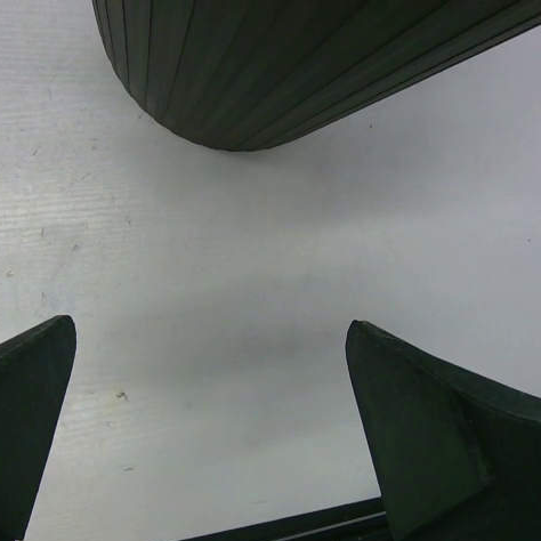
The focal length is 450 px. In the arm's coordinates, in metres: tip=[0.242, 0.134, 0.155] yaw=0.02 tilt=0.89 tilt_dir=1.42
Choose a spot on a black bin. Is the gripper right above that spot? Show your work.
Black bin: pixel (313, 58)
Going straight down, the gripper lands at: (165, 300)
Error right in the picture: about 0.031 m
Error up in the picture: about 0.087 m
Picture right, in the arm's axes = (cos(yaw), sin(yaw)) = (cos(0.02), sin(0.02)) = (1.000, 0.020)
Picture up, in the arm's axes = (-sin(yaw), cos(yaw)) = (-0.020, 1.000)
Move = error right * picture right + error up * picture up = 0.031 * (1.000, 0.020) + 0.087 * (-0.020, 1.000) = (0.029, 0.088) m
Goal = tip + move = (0.242, 0.134) + (0.029, 0.088) = (0.271, 0.222) m
Distance to move = sqrt(0.029^2 + 0.088^2) = 0.093 m
Lined up (within 0.02 m)? 0.093 >= 0.02, so no
